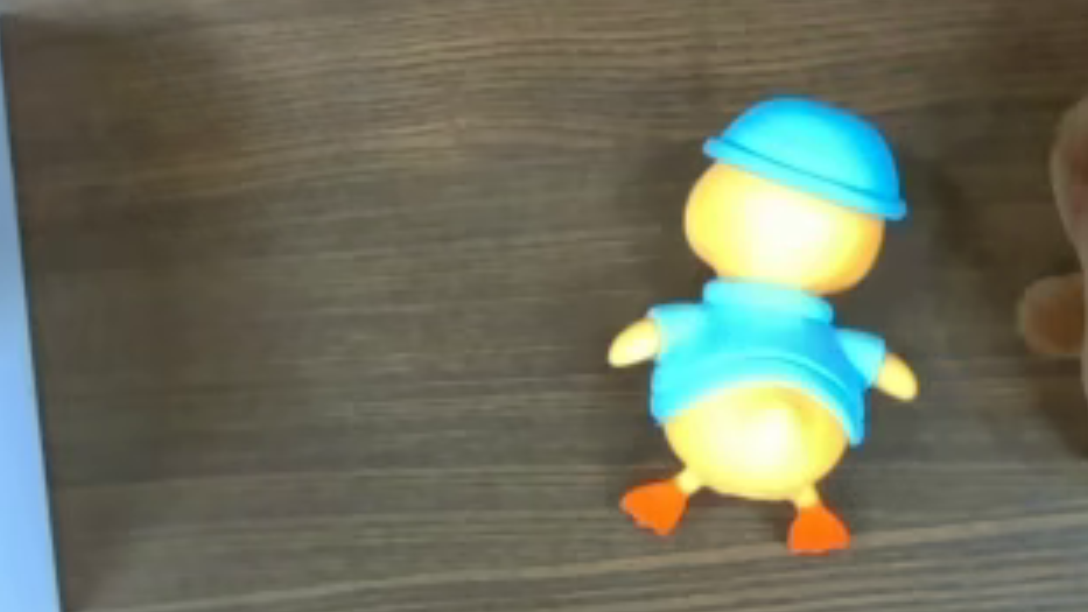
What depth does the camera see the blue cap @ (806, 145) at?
0.280 metres.
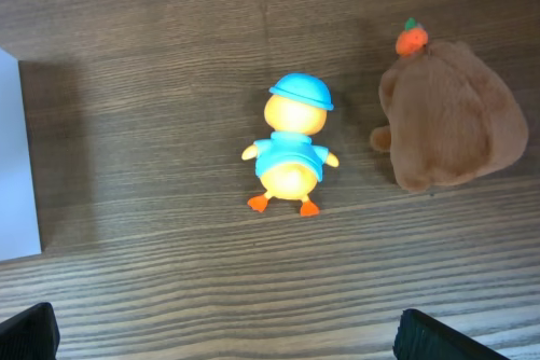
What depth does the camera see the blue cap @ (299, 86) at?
0.273 metres.
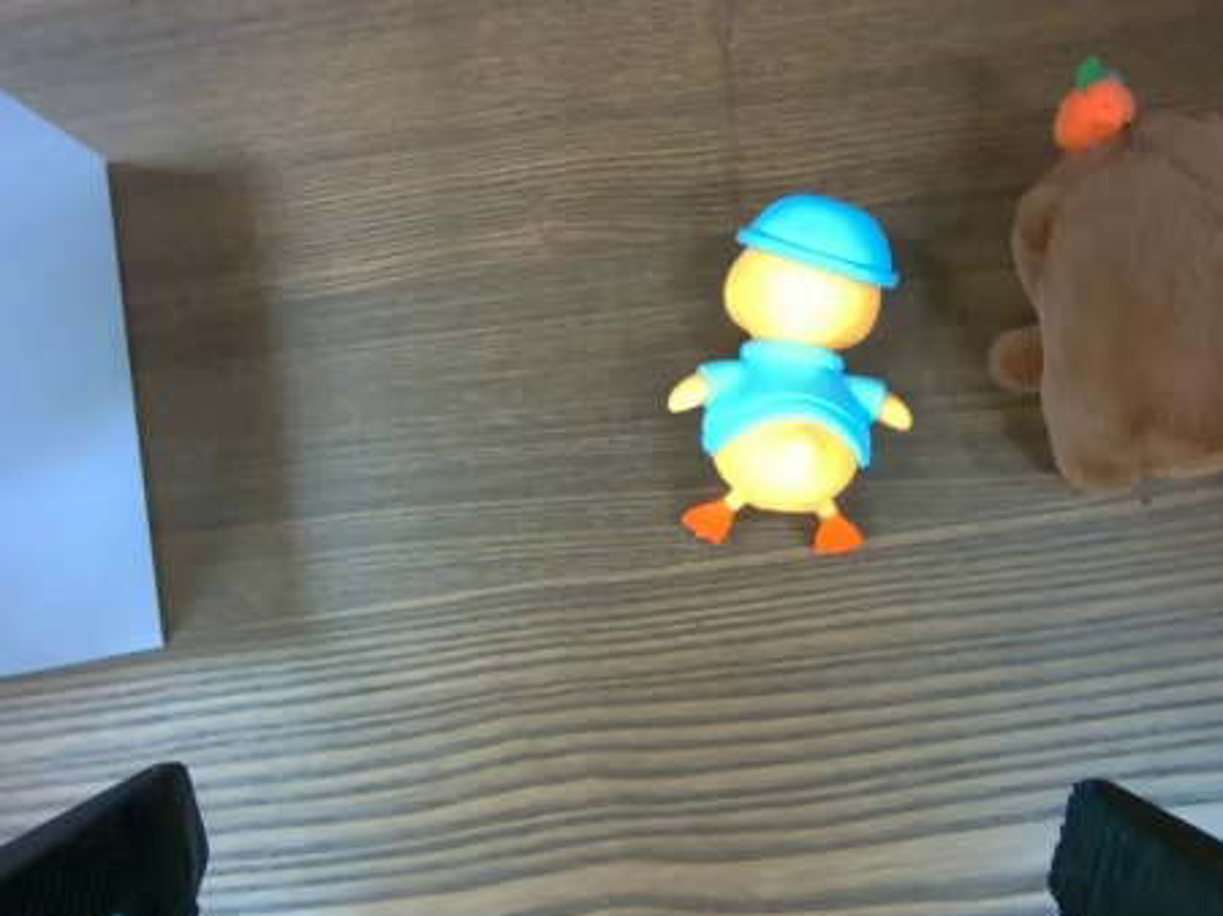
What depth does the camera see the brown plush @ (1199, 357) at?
0.240 metres.
